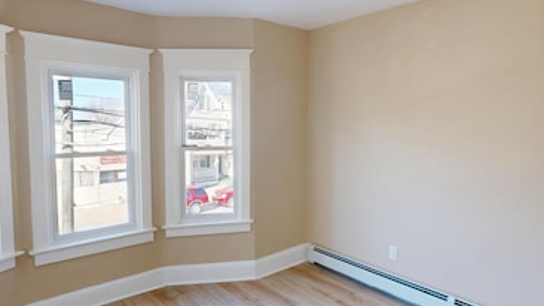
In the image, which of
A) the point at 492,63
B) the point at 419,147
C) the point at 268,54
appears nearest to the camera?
the point at 492,63

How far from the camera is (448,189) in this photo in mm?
2943

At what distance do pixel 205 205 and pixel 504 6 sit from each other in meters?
2.91

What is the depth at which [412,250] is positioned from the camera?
3.21 metres

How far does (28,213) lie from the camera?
114 inches

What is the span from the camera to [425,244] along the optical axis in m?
3.11

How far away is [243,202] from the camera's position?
3704 millimetres

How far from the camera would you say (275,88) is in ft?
12.5

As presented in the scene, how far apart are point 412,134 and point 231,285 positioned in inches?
83.2

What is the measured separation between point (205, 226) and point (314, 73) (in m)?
1.89

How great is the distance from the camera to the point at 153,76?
3427 millimetres

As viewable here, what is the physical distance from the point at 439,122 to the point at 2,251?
332 centimetres

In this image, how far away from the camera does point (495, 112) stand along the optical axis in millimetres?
2643

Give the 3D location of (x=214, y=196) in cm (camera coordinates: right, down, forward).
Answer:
(-55, 42, 373)

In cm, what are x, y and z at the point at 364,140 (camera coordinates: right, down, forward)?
(87, -12, 356)

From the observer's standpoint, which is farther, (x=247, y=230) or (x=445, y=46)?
(x=247, y=230)

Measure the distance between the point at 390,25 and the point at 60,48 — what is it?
2.66 meters

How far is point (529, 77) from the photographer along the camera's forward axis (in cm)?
246

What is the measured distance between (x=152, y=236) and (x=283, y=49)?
2.18 m

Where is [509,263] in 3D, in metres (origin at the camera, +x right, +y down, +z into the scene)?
(1.62, 0.75, 2.61)

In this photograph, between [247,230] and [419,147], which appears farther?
[247,230]

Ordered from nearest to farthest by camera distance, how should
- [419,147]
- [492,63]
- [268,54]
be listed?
1. [492,63]
2. [419,147]
3. [268,54]

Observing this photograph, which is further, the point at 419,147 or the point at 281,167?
the point at 281,167
